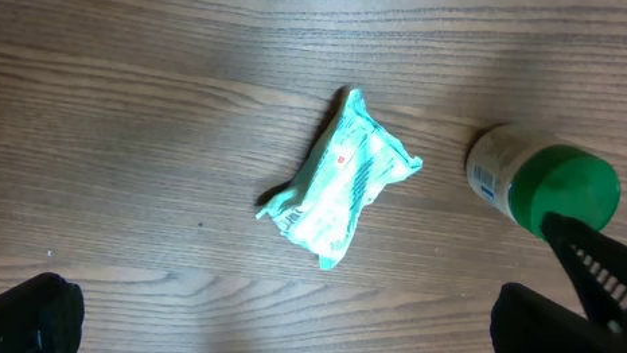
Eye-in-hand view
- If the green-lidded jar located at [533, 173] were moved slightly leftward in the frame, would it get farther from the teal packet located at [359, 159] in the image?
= no
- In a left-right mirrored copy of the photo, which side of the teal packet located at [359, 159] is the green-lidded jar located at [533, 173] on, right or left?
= left
